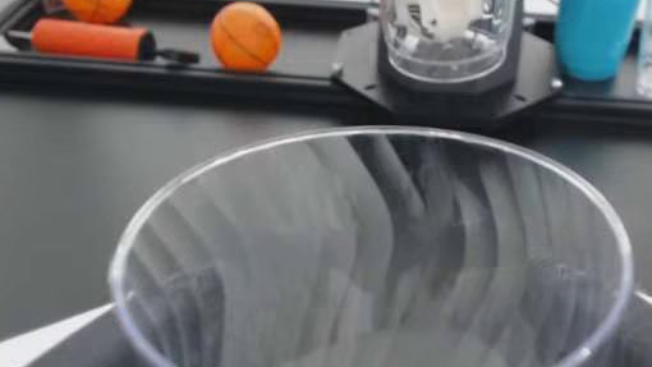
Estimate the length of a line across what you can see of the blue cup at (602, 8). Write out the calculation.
Actual span: about 6.7 cm
Endpoints: (560, 5), (636, 12)
Apparent span = sqrt((636 - 560)^2 + (12 - 5)^2) = 76 px
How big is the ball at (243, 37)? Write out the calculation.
Actual span: about 6.2 cm
Endpoints: (211, 37), (281, 37)
Apparent span = 281 - 211 = 70 px
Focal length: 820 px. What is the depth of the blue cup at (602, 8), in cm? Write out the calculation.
Depth = focal length * actual span / apparent span = 820 * 6.7 / 76 = 72.3 cm
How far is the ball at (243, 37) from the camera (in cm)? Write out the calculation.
Depth = focal length * actual span / apparent span = 820 * 6.2 / 70 = 72.6 cm
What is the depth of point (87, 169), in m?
0.609
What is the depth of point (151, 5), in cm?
83.6
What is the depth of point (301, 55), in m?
0.766
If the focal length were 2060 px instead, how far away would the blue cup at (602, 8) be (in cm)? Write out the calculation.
Depth = focal length * actual span / apparent span = 2060 * 6.7 / 76 = 181.6 cm
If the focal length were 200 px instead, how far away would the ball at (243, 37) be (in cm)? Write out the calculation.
Depth = focal length * actual span / apparent span = 200 * 6.2 / 70 = 17.7 cm
